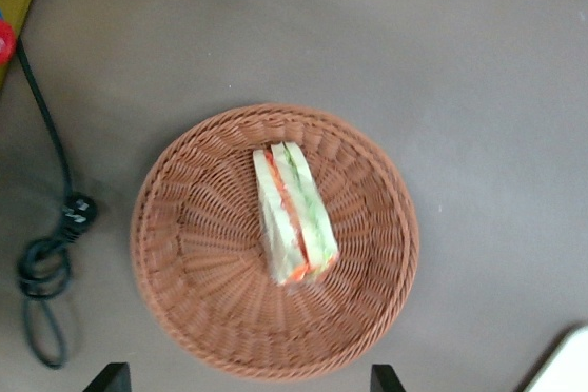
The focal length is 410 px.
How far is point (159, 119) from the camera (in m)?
0.440
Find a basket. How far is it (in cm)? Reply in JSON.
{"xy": [208, 288], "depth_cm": 47.0}
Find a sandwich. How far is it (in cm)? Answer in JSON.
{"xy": [300, 242], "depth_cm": 34.8}
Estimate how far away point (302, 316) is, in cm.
47.5
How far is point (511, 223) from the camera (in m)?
0.460
